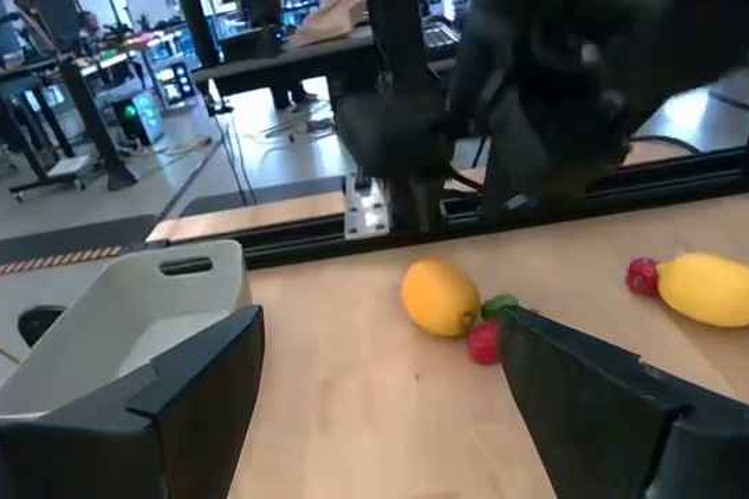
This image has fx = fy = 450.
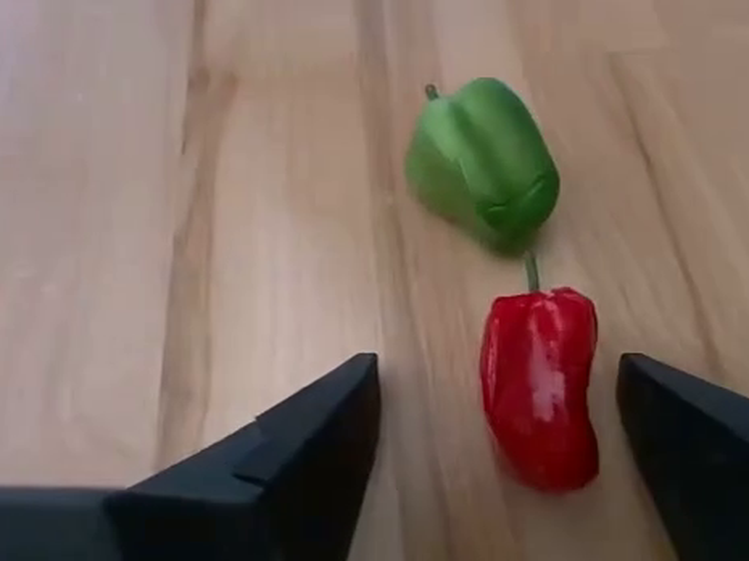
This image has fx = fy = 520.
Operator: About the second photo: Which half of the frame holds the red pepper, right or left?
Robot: right
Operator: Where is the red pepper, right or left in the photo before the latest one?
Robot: right
